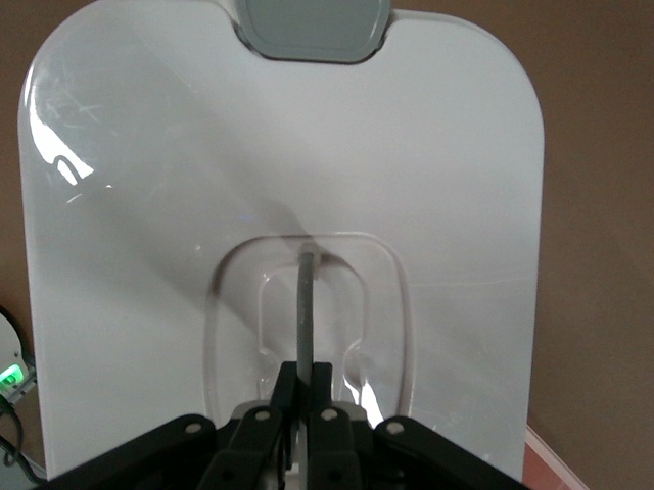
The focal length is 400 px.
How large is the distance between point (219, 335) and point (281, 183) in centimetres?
7.3

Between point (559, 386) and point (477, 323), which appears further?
point (559, 386)

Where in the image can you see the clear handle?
(304, 295)

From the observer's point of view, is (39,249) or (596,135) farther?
(596,135)

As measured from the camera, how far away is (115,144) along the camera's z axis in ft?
0.53

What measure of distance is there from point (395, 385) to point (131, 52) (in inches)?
7.11

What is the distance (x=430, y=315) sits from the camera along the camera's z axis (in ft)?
0.59

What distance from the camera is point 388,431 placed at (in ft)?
0.35

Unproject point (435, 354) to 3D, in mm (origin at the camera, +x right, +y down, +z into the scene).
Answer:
(49, 49, 182)

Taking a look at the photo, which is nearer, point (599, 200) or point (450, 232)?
point (450, 232)

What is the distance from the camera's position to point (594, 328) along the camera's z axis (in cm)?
51.8

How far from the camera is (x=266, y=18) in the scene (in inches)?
6.15

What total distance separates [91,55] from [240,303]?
0.12 meters

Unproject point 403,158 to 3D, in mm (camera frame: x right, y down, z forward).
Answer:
(31, -39, 171)

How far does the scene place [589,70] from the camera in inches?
16.19

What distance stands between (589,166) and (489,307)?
363 mm

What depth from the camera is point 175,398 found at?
0.17m

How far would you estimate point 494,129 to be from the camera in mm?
174
